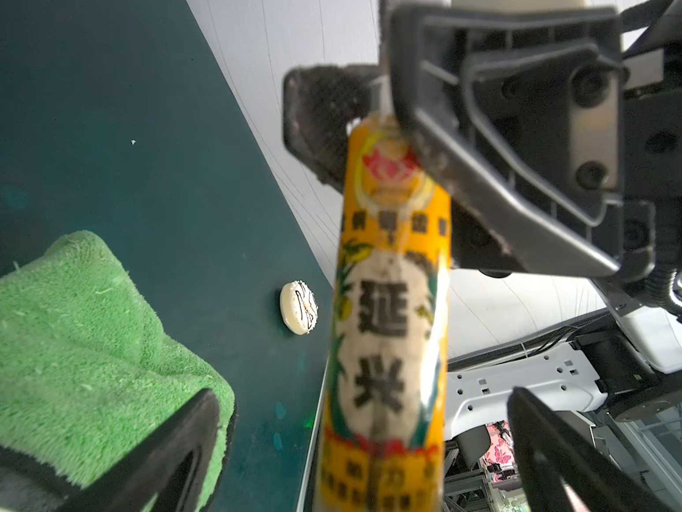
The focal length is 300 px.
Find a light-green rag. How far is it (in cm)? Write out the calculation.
Position in the image: (68, 374)
Endpoints: (69, 480), (105, 244)
Span in the image = √((105 − 69)² + (480 − 244)²) = 239 px
Actual span ≈ 10.7 cm
Distance from the camera = focal length × actual span / span in the image = 300 × 10.7 / 239 = 13.4 cm
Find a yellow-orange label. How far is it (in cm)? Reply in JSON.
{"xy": [380, 466], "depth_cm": 5.6}
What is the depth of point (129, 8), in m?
0.319
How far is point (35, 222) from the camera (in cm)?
17.4
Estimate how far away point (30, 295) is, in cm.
13.2
